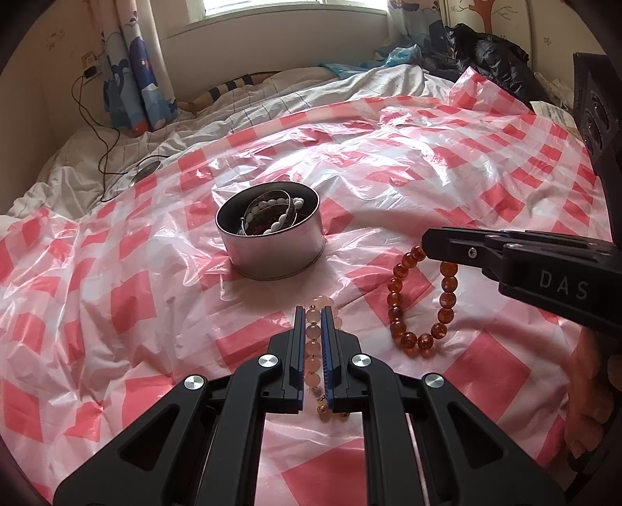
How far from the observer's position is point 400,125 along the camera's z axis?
1.485 ft

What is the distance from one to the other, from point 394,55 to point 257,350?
1212mm

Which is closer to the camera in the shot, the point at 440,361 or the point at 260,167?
the point at 440,361

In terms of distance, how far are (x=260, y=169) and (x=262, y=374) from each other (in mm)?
333

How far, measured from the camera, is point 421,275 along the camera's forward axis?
7.20 inches

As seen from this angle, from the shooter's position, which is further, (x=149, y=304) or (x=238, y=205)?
(x=238, y=205)

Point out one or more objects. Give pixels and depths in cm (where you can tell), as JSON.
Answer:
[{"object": "red-and-white checked plastic sheet", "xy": [117, 296], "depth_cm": 18.9}, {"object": "pale pink bead bracelet", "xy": [313, 331]}, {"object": "round metal tin", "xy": [272, 249], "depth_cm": 19.0}, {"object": "white quilt", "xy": [272, 97]}]

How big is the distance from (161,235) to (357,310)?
0.787 ft

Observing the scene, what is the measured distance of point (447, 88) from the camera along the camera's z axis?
0.59 metres

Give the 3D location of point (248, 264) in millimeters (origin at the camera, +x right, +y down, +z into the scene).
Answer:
(-52, 9, 202)

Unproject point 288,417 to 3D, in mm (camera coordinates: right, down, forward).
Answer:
(-13, 105, 128)

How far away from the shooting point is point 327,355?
0.279 feet

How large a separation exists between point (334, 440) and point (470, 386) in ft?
0.31

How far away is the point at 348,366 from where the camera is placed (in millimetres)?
79

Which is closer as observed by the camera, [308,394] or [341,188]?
[308,394]

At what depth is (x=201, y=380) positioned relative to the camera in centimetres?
6.7

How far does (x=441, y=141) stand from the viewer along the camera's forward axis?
0.34 meters

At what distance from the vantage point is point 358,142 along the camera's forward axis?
1.285ft
